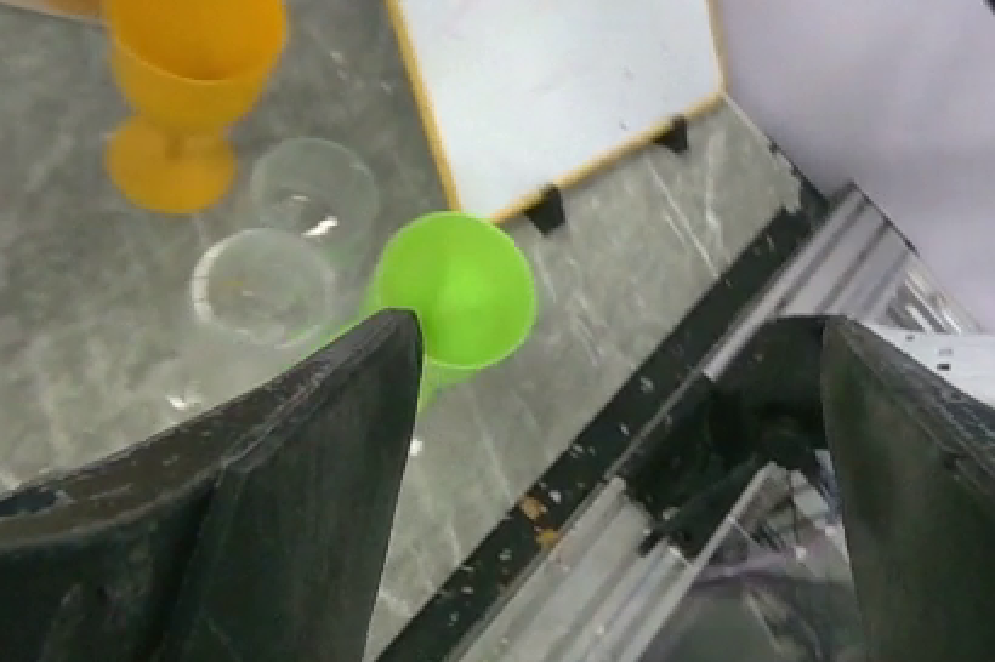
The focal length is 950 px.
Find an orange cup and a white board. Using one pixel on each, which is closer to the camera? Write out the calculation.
Orange cup: at (197, 20), depth ≈ 52.1 cm
White board: at (547, 1), depth ≈ 67.8 cm
Compare the depths: 52.1 < 67.8
Closer: orange cup
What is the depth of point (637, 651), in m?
0.615
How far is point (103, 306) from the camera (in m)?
0.549
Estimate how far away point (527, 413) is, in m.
0.650
